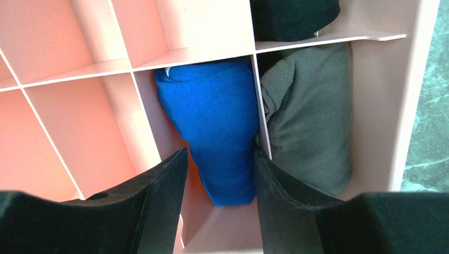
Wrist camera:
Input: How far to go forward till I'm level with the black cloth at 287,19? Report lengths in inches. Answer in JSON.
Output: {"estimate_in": 1.0}
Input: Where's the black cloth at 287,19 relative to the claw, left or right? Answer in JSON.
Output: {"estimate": "right"}
